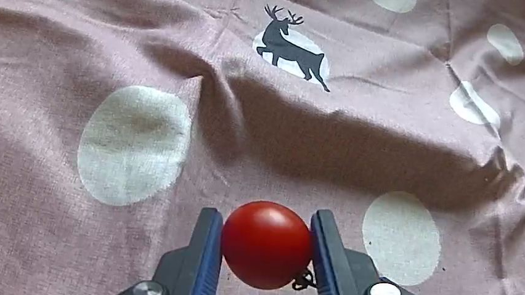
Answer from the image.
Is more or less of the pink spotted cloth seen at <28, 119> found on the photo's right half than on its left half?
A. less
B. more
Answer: A.
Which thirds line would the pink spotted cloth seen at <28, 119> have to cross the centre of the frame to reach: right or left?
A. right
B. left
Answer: A.
